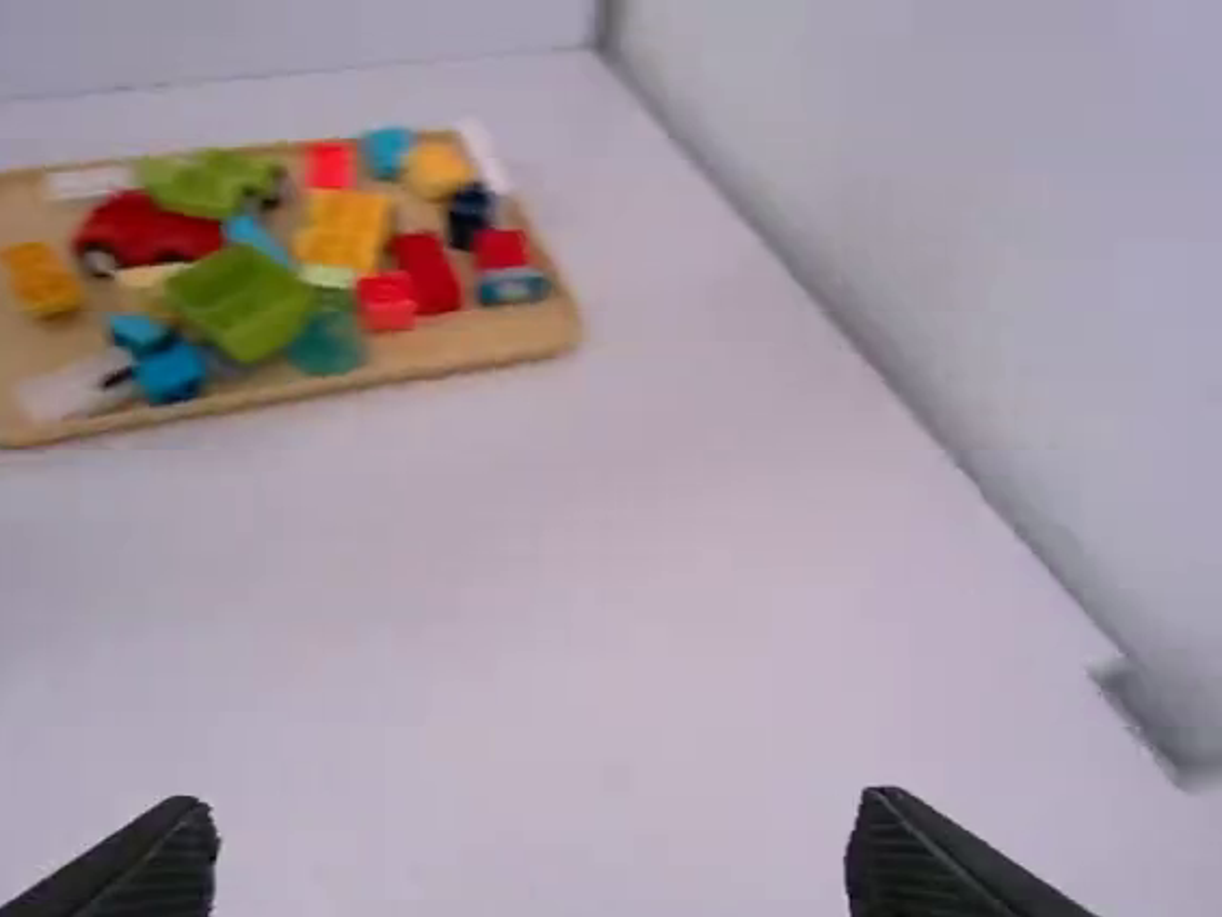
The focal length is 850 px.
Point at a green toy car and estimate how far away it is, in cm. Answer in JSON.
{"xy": [215, 182], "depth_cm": 56.6}
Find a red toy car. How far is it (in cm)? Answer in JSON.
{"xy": [128, 232], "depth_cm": 53.9}
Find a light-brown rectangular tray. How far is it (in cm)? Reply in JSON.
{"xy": [3, 347], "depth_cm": 50.7}
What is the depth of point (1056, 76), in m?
0.442
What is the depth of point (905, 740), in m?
0.416
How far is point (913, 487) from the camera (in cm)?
51.9
